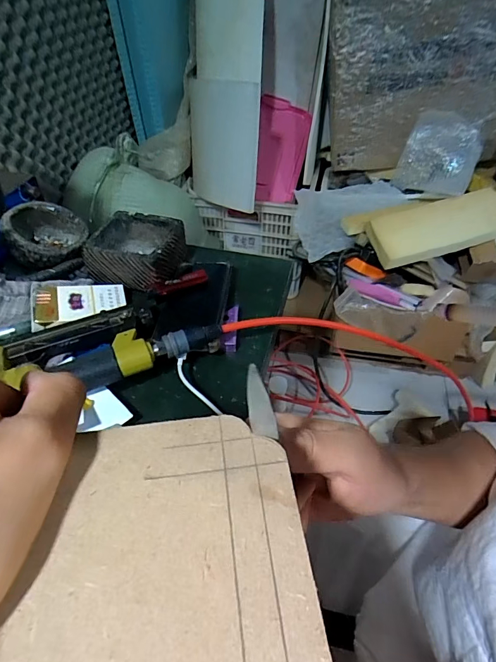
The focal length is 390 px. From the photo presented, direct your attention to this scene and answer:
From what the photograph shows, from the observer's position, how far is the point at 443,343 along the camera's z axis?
3.955ft

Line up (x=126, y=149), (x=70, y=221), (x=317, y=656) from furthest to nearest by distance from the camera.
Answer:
(x=126, y=149) → (x=70, y=221) → (x=317, y=656)

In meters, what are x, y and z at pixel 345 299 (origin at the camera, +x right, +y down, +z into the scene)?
(0.267, -0.088, 1.069)

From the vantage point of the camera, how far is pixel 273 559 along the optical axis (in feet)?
0.350

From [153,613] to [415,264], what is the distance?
1.129 metres

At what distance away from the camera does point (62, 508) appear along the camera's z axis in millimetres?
116

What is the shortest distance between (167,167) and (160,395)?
96.4 cm

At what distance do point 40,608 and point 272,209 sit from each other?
121.4cm

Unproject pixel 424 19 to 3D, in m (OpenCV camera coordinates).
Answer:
(0.460, -0.808, 1.010)

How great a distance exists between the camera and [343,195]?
124.2cm

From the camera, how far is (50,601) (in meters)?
0.100

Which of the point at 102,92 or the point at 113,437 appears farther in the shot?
the point at 102,92

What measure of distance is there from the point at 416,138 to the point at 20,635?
1428mm

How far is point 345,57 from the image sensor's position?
3.599 feet

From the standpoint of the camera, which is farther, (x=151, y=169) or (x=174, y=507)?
(x=151, y=169)

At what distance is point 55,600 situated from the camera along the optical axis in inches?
3.94

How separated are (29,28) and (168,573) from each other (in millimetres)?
966

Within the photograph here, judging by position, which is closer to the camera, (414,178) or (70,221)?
(70,221)

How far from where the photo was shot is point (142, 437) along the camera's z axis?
13.3 centimetres

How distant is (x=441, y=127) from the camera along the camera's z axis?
1.179 meters

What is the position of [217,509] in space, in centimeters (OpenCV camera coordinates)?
(-0.9, 5.3, 11.6)

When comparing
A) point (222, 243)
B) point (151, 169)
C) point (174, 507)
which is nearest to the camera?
point (174, 507)

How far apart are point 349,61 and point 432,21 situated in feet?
0.710
